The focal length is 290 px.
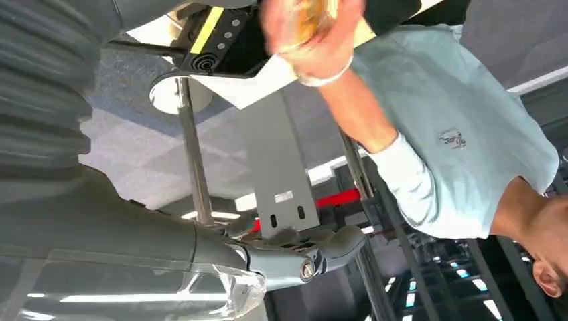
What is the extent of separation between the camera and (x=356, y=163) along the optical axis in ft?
4.241

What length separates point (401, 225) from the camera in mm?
3057

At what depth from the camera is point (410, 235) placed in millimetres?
3058

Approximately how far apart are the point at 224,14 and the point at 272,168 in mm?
762

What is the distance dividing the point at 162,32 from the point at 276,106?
0.798m

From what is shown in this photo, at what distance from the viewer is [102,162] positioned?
6.966 ft

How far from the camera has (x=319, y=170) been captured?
11.494ft

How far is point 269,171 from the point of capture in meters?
1.070

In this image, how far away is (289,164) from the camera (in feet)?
3.474

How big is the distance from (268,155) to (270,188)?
0.133 m

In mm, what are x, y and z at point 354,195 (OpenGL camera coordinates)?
(307, -145, -1270)

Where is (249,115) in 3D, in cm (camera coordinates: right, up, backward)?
(-14.5, 19.7, -120.7)

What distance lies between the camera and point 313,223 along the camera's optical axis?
0.945 meters

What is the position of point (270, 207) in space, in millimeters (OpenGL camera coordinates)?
(-49, -157, -1012)

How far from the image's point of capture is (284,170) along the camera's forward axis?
41.60 inches
